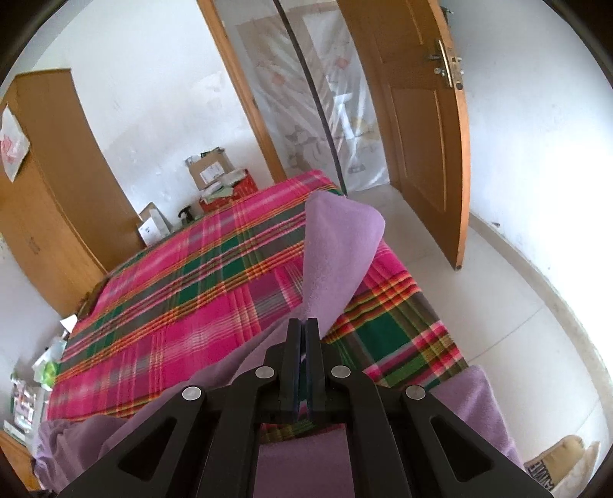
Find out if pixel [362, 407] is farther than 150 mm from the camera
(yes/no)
no
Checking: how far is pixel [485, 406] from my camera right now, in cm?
Maybe 10.5 cm.
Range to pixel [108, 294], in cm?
I'd estimate 44.5 cm.
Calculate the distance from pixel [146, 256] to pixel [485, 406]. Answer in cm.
Somewhere around 67.8 cm.
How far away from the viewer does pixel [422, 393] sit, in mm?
Looks like 64 mm.
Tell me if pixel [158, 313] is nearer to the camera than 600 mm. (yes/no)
yes
